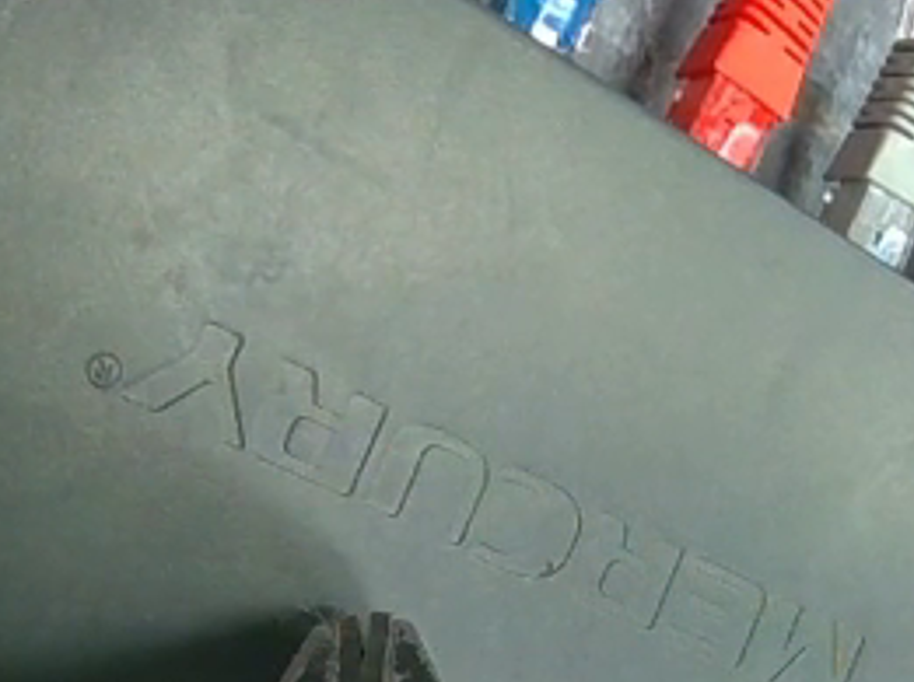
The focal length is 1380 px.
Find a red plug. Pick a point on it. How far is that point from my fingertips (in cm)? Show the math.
Where the fingertips would meet: pixel (361, 655), depth ≈ 14.9 cm
Red plug: pixel (744, 75), depth ≈ 17.3 cm
Ahead = object depth - fingertip depth = 17.3 - 14.9 = 2.4 cm
Right of the fingertips ≈ 4.8 cm
Down from the fingertips ≈ -7.0 cm
Distance = √(ahead² + right² + down²) = √(2.4² + 4.8² + (-7.0)²) = 8.8 cm
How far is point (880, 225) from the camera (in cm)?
18.5
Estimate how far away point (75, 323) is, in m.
0.137
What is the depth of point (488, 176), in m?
0.153
